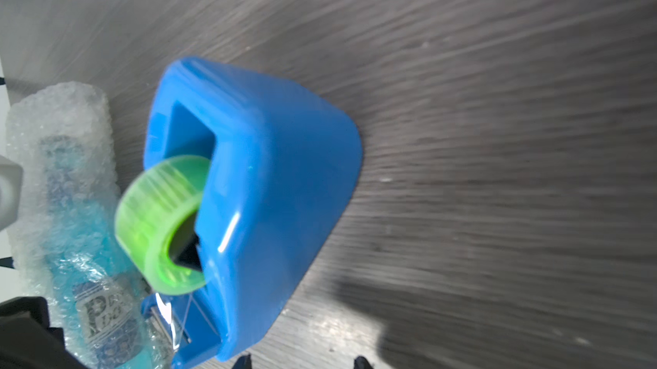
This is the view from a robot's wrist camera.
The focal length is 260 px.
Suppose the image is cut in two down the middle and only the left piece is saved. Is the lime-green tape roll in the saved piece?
Yes
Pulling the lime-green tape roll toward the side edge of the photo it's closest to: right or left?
Left
